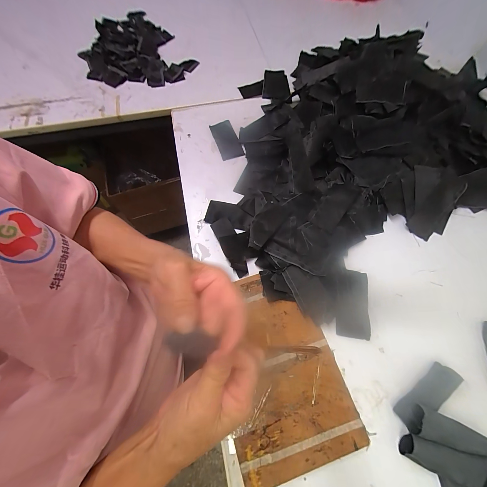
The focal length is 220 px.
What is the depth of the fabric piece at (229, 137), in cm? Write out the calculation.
Edge pixels: (219, 122), (234, 158)
True size ≈ 9.6 cm
Size in the image = √((234 − 219)² + (158 − 122)²) = 39 px
Distance from the camera = focal length × true size / size in the image = 220 × 9.6 / 39 = 54.2 cm
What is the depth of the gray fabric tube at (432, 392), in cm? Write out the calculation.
Edge pixels: (452, 369), (402, 421)
True size ≈ 10.5 cm
Size in the image = √((452 − 402)² + (421 − 369)²) = 72 px
Distance from the camera = focal length × true size / size in the image = 220 × 10.5 / 72 = 32.1 cm
